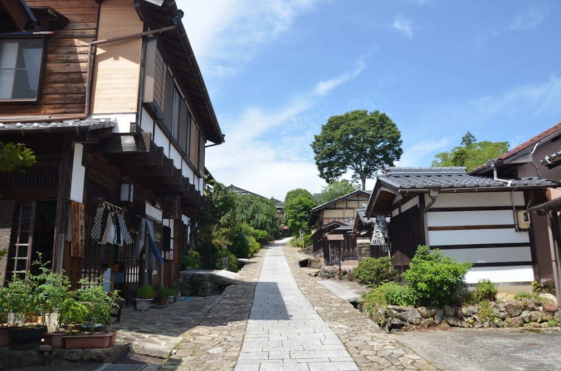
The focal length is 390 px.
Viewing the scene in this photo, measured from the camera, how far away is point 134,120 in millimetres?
8961

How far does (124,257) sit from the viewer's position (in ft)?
39.6

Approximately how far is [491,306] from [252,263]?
973 inches

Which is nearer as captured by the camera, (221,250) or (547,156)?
(547,156)

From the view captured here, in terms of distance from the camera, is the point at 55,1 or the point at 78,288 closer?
the point at 78,288

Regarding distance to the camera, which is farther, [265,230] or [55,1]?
[265,230]

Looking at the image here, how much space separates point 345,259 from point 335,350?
22.7m

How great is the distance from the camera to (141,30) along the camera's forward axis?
9523mm

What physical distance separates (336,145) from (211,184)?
31.1 metres

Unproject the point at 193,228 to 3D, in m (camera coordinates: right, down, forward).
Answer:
(-5.83, 2.93, 26.23)

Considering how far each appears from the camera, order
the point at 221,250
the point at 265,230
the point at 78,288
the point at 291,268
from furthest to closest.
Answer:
the point at 265,230 > the point at 291,268 > the point at 221,250 > the point at 78,288

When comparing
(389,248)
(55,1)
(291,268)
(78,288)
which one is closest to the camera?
(78,288)

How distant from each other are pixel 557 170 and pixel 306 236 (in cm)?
3624

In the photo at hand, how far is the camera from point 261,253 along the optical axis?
140 ft

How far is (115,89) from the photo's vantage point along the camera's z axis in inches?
364

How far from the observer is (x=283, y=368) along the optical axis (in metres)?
6.49

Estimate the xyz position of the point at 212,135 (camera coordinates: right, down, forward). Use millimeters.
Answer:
(-3157, -2345, 18203)

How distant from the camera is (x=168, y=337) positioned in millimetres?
8664

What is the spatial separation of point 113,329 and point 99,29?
7145 millimetres

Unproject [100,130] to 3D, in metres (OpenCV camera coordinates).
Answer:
(-3.82, -1.16, 8.26)

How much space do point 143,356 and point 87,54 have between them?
23.3 feet

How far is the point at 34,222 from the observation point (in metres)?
8.20

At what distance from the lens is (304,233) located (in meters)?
53.0
